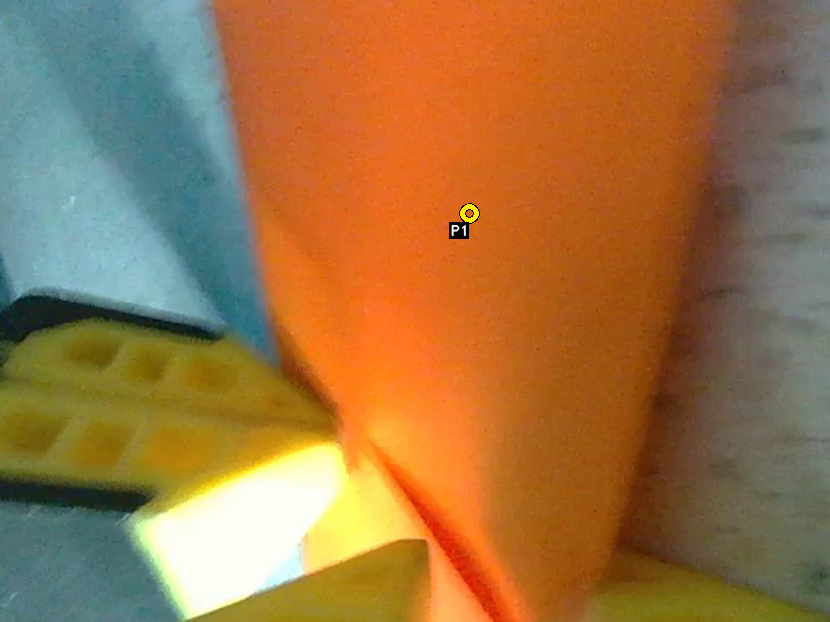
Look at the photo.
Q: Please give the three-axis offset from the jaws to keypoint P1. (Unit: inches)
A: left by 0.2 / up by 1.8 / forward by 0.8
